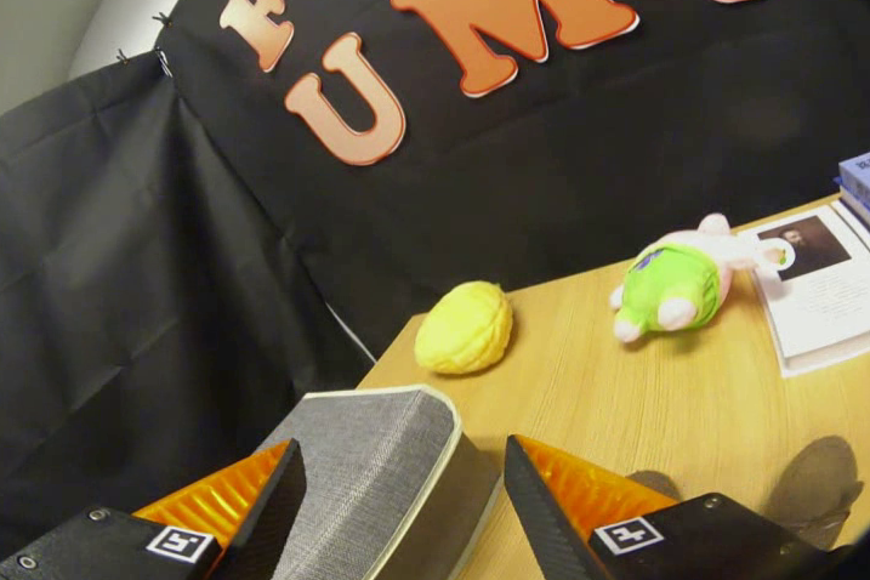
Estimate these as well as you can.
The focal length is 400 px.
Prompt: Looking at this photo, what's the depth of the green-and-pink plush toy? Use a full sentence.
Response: The green-and-pink plush toy appears at a camera distance of 0.334 m.

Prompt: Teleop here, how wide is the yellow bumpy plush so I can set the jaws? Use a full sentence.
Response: The physical width of the yellow bumpy plush comes out to 0.144 m.

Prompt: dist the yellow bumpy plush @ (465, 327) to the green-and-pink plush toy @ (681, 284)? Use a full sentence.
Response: In the real scene, the yellow bumpy plush and the green-and-pink plush toy are separated by 0.315 m, point to point.

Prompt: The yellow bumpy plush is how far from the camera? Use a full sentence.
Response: The camera depth at the yellow bumpy plush is 0.573 m.

